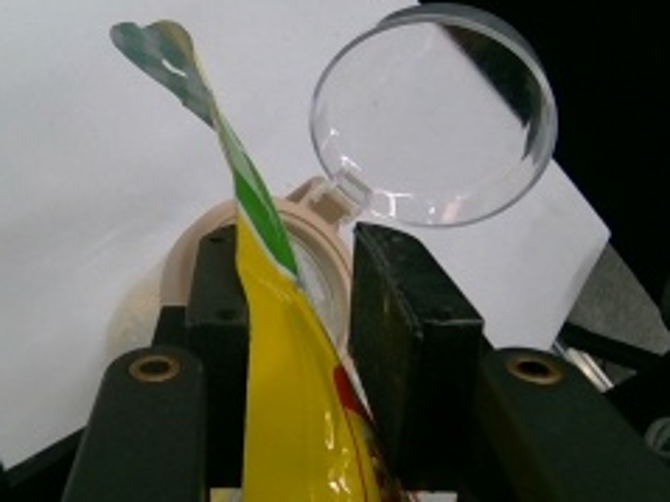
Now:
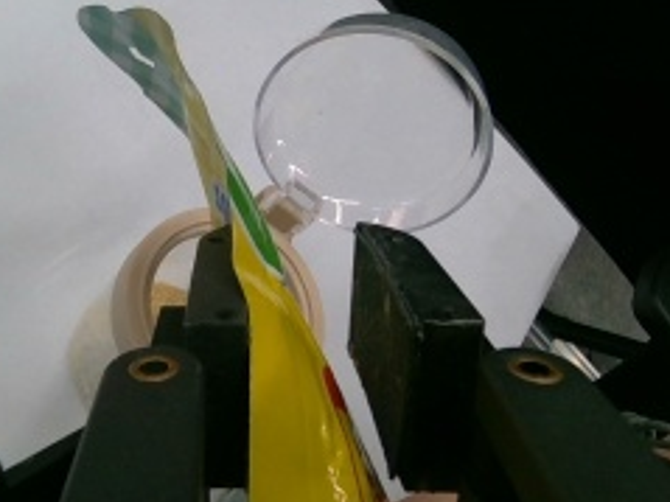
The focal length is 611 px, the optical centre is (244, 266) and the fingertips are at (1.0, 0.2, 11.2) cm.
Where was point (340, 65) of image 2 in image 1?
[400, 56]
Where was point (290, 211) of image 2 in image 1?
[338, 202]
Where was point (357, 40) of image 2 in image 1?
[420, 30]
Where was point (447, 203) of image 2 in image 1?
[503, 197]
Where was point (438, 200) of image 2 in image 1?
[494, 194]
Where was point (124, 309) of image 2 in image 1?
[172, 293]
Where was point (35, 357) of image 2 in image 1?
[73, 339]
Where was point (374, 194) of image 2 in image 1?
[428, 187]
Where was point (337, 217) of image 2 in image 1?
[391, 209]
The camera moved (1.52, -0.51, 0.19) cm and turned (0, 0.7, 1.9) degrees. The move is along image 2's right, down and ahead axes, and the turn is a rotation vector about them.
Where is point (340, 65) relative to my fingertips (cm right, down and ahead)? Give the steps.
Match in image 1: (400, 56)
Lens distortion: small
Corrected for the turn = (400, 56) rotated by (0, -0.7, -1.9) degrees = (385, 52)
Disparity in x = 385 - 340 = 45 px
Pixels from centre = 385 - 244 = 141 px
Depth = (focal length × move right - pixels from centre × move ahead) / disparity = (611 × 1.52 - 141 × 0.19) / 45 = (928.72 - 26.79) / 45 = 901.93 / 45 = 20.0 cm
Right of the camera = (x - centre x) × depth / focal length = (340 - 244) × 20.0 / 611 = 3.1 cm
Down from the camera = (y - centre y) × depth / focal length = (65 - 266) × 20.0 / 611 = -6.6 cm
From the fingertips = (right, down, depth) - fingertips = (3.1, -6.6, 20.0) - (1.0, 0.2, 11.2) = (2.1, -6.8, 8.8) cm
If I closed now, would that point be between the fingertips? no
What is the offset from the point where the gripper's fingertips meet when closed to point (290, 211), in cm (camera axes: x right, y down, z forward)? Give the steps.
Match in image 1: (338, 202)
Lens distortion: small
Corrected for the turn = (338, 202) rotated by (0, -0.7, -1.9) degrees = (328, 199)
Disparity in x = 328 - 290 = 38 px
Pixels from centre = 328 - 244 = 84 px
Depth = (focal length × move right - pixels from centre × move ahead) / disparity = (611 × 1.52 - 84 × 0.19) / 38 = (928.72 - 15.96) / 38 = 912.76 / 38 = 24.0 cm
Right of the camera = (x - centre x) × depth / focal length = (290 - 244) × 24.0 / 611 = 1.8 cm
Down from the camera = (y - centre y) × depth / focal length = (211 - 266) × 24.0 / 611 = -2.2 cm
From the fingertips = (right, down, depth) - fingertips = (1.8, -2.2, 24.0) - (1.0, 0.2, 11.2) = (0.8, -2.4, 12.8) cm
If I closed now, would that point be between the fingertips? no
